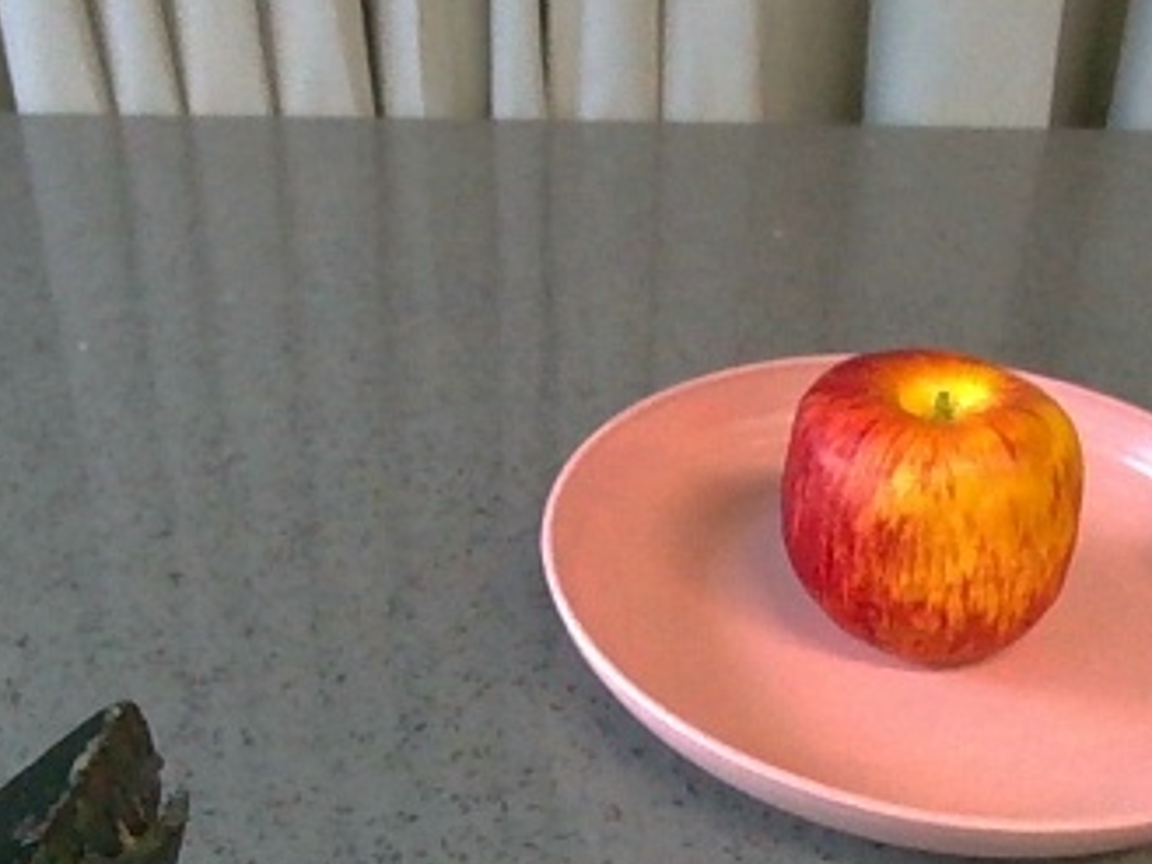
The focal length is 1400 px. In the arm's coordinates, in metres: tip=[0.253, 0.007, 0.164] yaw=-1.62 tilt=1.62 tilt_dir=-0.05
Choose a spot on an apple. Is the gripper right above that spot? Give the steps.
Apple: pixel (936, 501)
Going straight down, the gripper lands: below the picture
Offset right in the picture ≈ 0.069 m
Offset up in the picture ≈ 0.183 m
Picture right, in the arm's axes = (cos(yaw), sin(yaw)) = (cos(-1.62), sin(-1.62)) = (-0.049, -0.999)
Picture up, in the arm's axes = (-sin(yaw), cos(yaw)) = (0.999, -0.049)
Move = offset right × picture right + offset up × picture up = 0.069 × (-0.049, -0.999) + 0.183 × (0.999, -0.049) = (0.179, -0.078) m
Goal = tip + move = (0.253, 0.007) + (0.179, -0.078) = (0.432, -0.071) m
Distance to move = √(0.179² + (-0.078)²) = 0.195 m
Lined up (within 0.02 m)? 0.195 ≥ 0.02, so no
